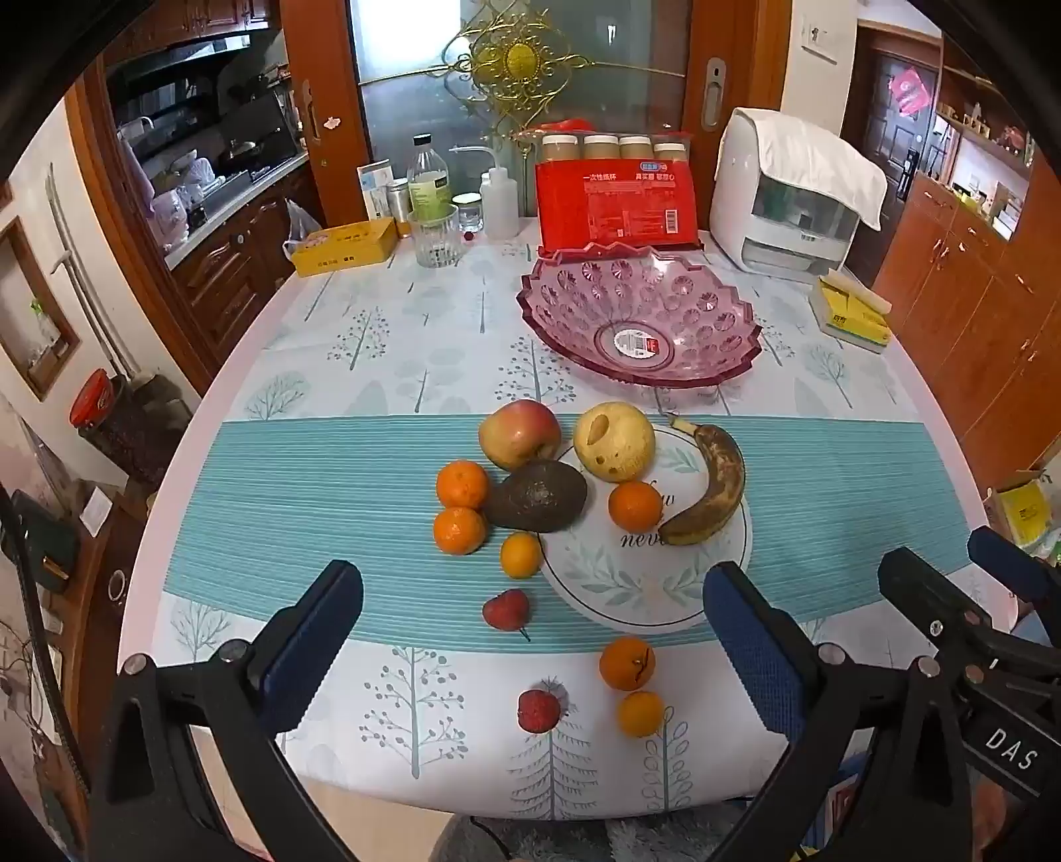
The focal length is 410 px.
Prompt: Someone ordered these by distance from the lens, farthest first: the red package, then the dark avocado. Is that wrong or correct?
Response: correct

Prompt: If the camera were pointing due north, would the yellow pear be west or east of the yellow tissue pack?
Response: west

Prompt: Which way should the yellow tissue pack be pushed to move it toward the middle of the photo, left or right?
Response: left

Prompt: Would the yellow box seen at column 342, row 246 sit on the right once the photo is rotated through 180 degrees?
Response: yes

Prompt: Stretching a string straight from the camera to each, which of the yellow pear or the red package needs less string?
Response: the yellow pear

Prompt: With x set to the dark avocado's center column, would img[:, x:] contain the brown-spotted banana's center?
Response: yes

